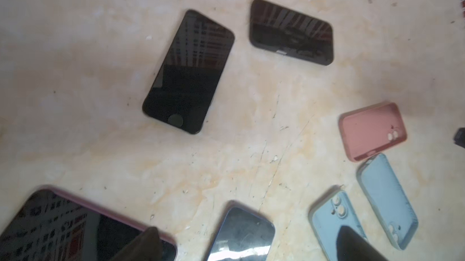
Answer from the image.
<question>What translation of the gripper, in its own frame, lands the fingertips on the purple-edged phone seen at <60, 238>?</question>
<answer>Go 17.7 centimeters left, 8.0 centimeters down and 6.0 centimeters forward.</answer>
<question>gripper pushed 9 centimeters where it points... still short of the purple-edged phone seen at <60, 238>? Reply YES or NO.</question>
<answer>NO</answer>
